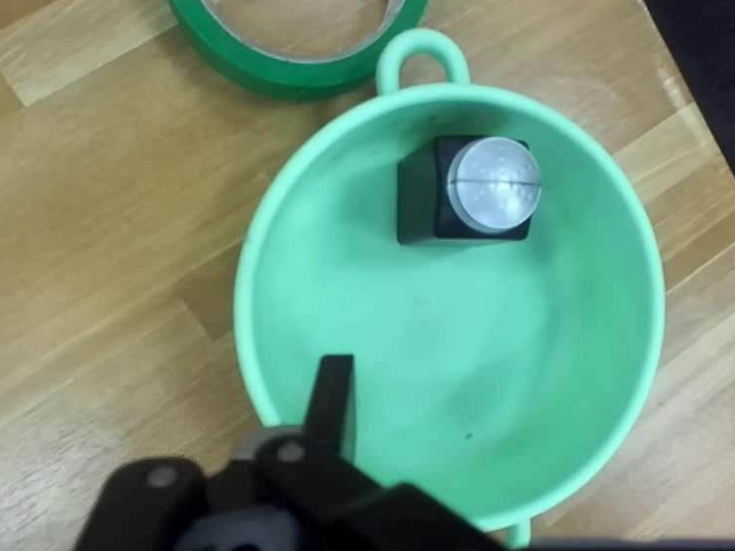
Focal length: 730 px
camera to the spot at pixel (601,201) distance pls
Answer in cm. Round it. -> 27
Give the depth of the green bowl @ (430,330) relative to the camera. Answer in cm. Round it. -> 30
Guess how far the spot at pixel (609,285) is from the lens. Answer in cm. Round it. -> 28
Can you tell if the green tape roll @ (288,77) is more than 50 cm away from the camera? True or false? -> False
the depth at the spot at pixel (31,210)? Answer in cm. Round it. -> 27
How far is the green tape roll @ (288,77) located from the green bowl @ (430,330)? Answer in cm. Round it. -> 11
